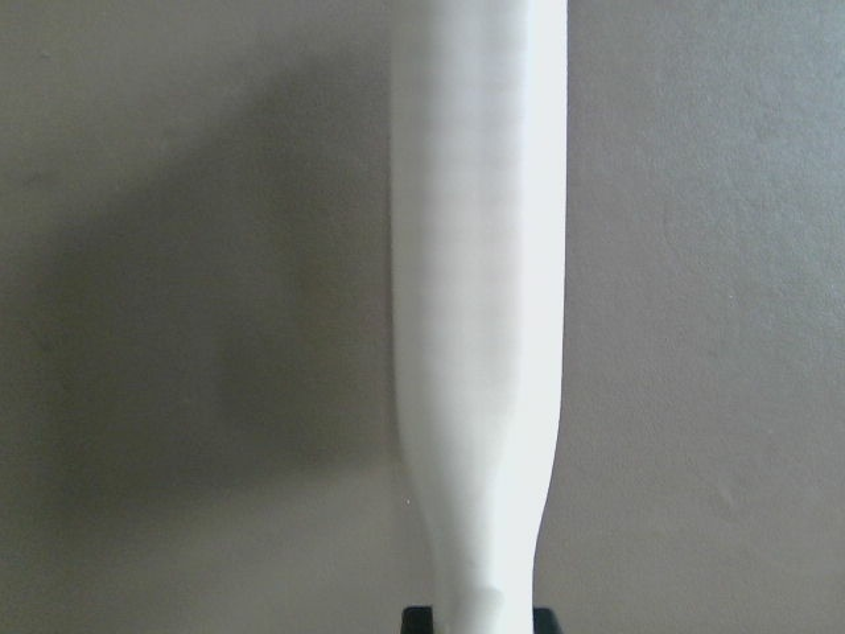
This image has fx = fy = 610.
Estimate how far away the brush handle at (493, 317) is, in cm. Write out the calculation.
Physical size ≈ 3.3 cm
Opposite edges: (394, 317), (561, 317)
Apparent size = 561 − 394 = 167 px
Distance from the camera = focal length × physical size ÷ apparent size = 610 × 3.3 ÷ 167 = 12.1 cm
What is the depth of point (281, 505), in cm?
21.6
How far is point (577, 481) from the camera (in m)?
0.215
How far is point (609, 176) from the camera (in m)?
0.208
